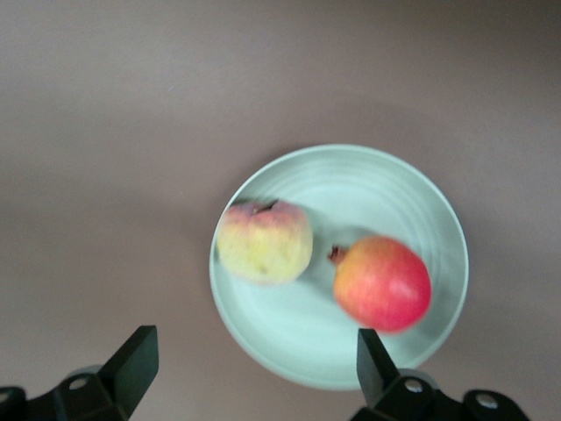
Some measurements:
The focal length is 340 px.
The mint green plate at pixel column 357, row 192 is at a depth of 304 mm.
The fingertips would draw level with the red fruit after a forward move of 83 mm.
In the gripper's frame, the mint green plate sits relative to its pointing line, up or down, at 60 mm up.
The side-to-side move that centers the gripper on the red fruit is 85 mm to the right.
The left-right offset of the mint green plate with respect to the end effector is 79 mm to the right.
